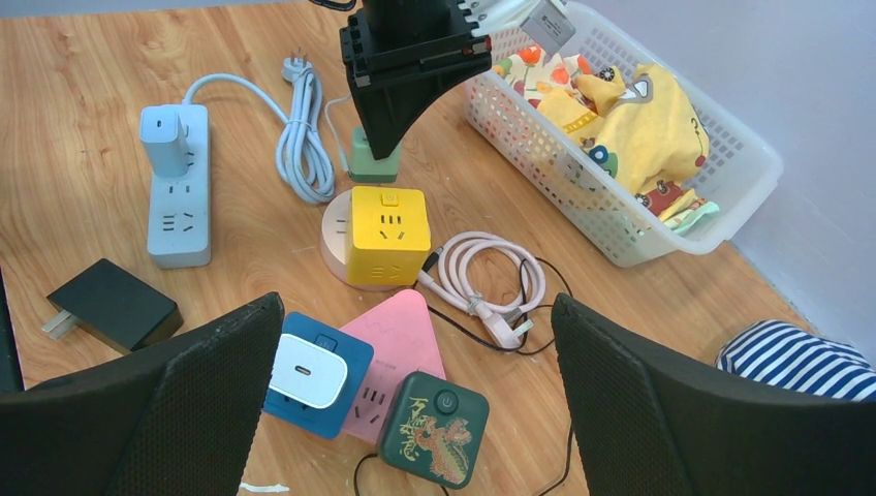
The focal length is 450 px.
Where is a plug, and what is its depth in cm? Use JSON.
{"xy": [107, 304], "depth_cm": 31.1}
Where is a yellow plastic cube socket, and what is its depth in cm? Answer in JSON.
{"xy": [387, 227], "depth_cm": 33.9}
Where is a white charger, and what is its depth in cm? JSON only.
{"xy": [308, 376], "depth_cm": 22.3}
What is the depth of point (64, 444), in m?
0.062
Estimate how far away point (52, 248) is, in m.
0.352
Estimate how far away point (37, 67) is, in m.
0.447
